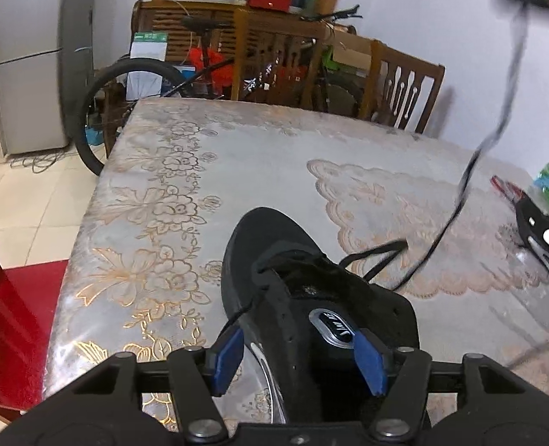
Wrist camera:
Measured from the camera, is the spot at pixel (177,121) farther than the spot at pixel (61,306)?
yes
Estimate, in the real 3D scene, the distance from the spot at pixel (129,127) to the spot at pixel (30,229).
The spot at pixel (129,127) and the spot at pixel (30,229) sit about 116.2 cm from each other.
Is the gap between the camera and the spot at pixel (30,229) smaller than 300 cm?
yes
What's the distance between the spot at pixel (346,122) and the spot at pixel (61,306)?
The spot at pixel (61,306) lies at a distance from the spot at pixel (346,122) of about 69.0 cm.
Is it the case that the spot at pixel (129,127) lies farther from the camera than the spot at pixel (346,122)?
no
